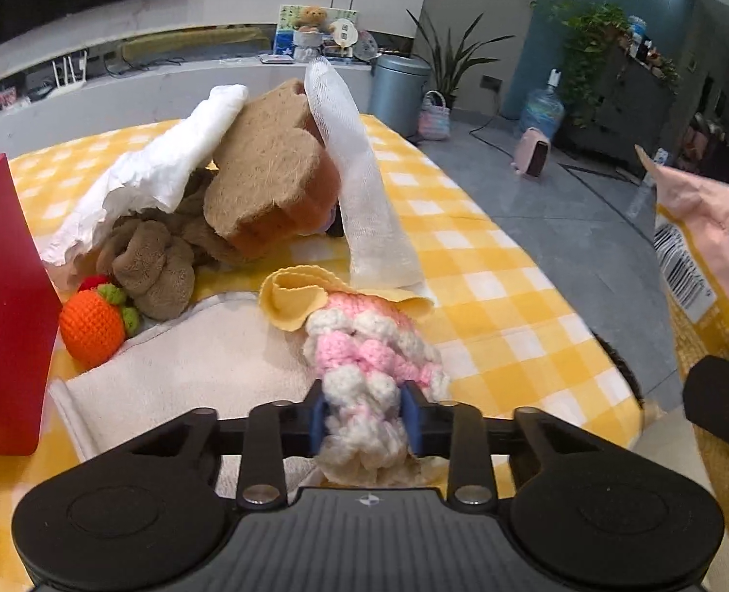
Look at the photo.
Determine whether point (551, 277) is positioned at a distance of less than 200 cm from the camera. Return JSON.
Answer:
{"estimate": true}
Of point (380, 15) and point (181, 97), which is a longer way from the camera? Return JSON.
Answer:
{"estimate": "point (380, 15)"}
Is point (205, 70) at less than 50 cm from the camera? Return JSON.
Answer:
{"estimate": false}
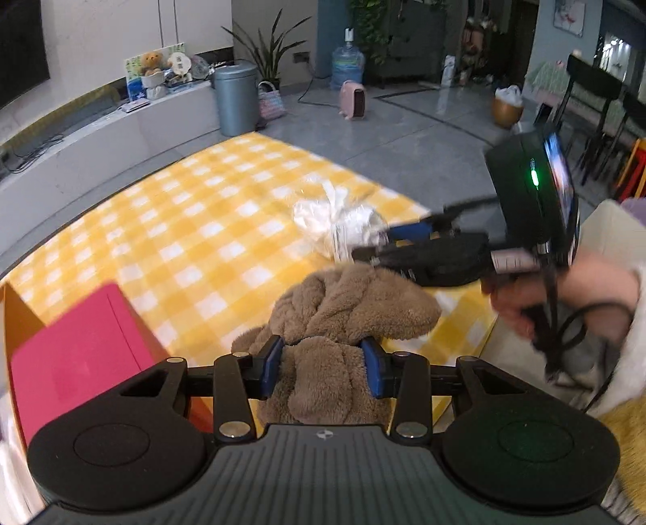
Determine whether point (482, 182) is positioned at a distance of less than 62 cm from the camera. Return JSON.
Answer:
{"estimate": false}
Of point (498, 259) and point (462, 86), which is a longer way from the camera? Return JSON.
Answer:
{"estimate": "point (462, 86)"}
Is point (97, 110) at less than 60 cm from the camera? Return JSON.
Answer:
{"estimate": false}
